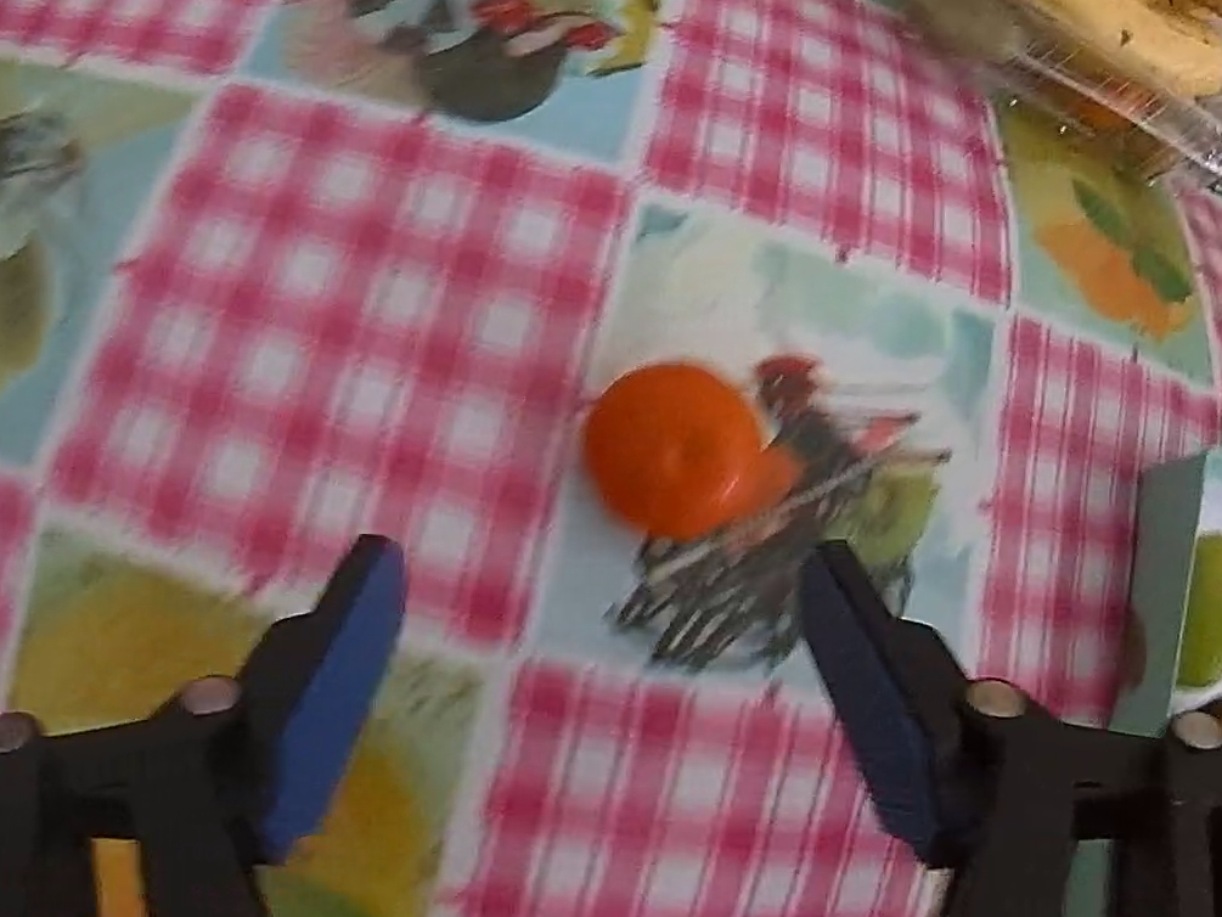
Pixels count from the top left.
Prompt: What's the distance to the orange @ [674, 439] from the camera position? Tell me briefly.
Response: 14.8 centimetres.

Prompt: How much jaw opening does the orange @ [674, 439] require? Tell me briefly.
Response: Just about 3.6 centimetres.

